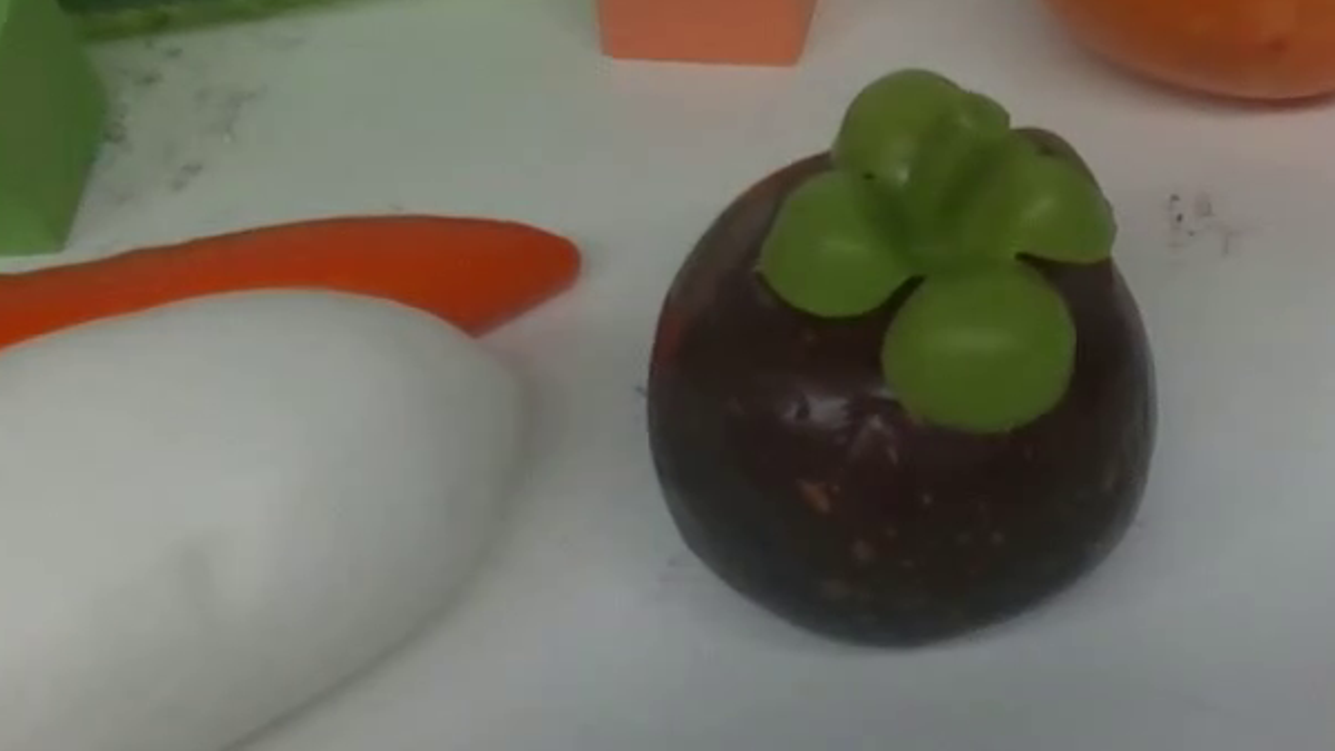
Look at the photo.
Question: The mangosteen: how wide?
Answer: 0.063m

Question: Find the depth of the mangosteen.
Answer: 0.223m

